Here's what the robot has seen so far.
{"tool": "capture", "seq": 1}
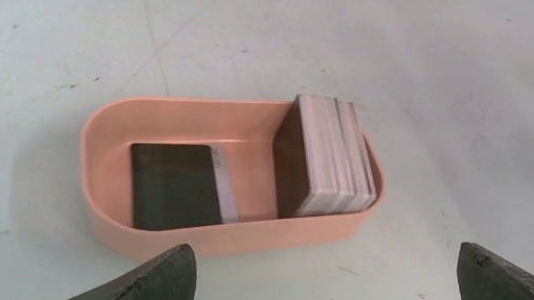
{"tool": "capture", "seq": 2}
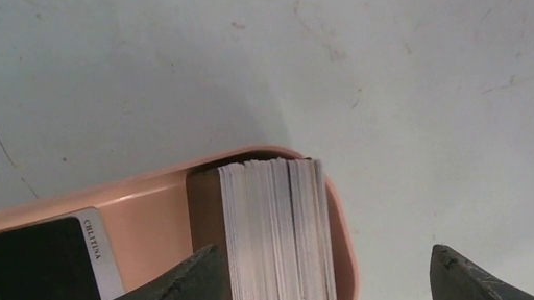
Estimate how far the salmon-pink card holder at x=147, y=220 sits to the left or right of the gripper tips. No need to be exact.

83 millimeters left

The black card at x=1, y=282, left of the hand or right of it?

left

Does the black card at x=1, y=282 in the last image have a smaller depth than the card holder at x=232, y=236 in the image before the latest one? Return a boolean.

true

